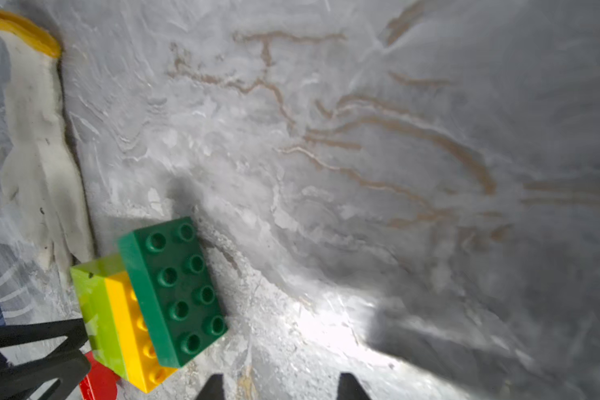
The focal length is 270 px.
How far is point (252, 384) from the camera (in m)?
0.150
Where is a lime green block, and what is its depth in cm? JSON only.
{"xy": [89, 273], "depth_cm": 15.6}
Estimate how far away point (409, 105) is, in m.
0.082
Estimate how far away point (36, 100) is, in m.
0.190
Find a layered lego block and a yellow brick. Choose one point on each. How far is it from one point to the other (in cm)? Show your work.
Layered lego block: pixel (161, 253), depth ≈ 12.6 cm
Yellow brick: pixel (145, 371), depth ≈ 14.3 cm
Gap across the image ≈ 6.1 cm
Depth gap = 14.3 - 12.6 = 1.7 cm
Distance = sqrt(gap across the image^2 + depth gap^2) = sqrt(6.1^2 + 1.7^2) = 6.3 cm
